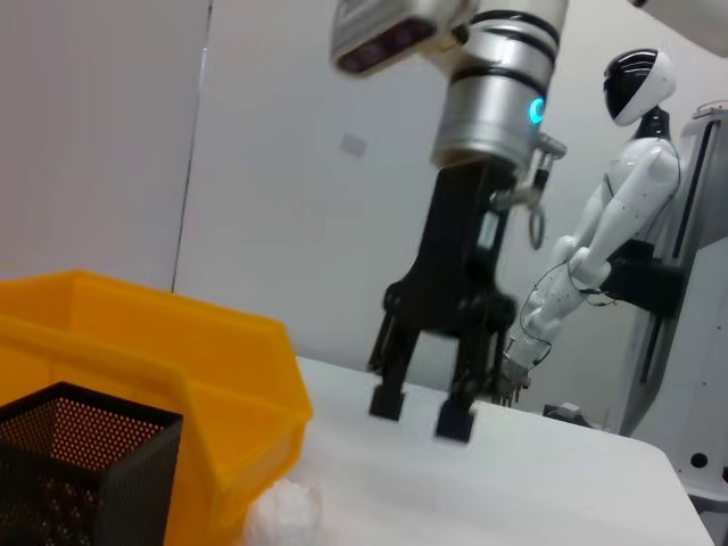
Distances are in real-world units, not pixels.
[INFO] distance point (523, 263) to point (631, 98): 0.67 m
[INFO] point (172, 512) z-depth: 0.39 m
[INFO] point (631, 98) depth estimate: 2.03 m
